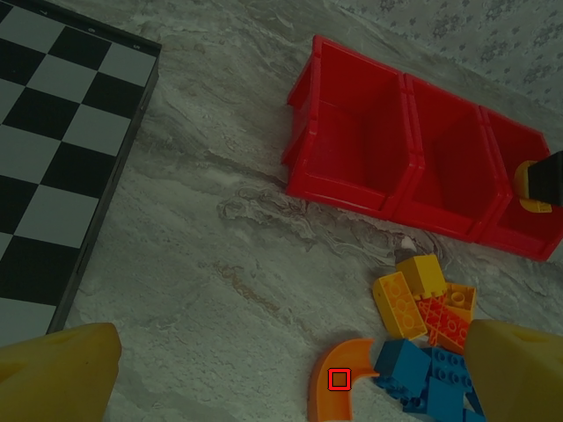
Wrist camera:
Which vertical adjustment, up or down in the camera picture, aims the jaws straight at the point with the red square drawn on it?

down

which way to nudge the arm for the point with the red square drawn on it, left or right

right

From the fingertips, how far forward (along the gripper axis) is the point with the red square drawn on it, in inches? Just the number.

5.3

